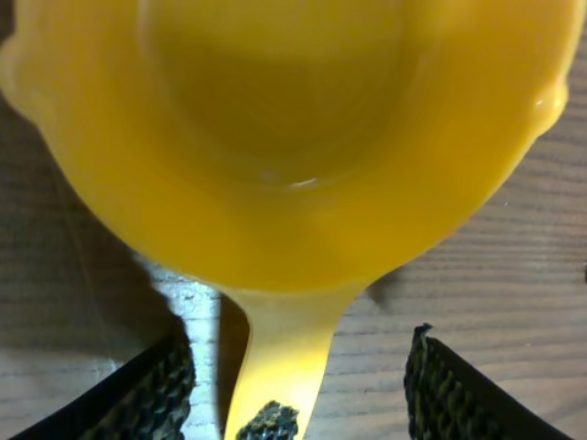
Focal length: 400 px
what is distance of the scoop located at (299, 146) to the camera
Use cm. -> Around 7.7 centimetres
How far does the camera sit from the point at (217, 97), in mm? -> Around 70 millimetres
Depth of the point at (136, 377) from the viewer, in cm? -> Around 7.2 centimetres
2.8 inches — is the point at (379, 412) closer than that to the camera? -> No
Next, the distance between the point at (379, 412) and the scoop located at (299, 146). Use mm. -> Around 98 millimetres
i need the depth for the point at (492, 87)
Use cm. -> Around 6.4 centimetres
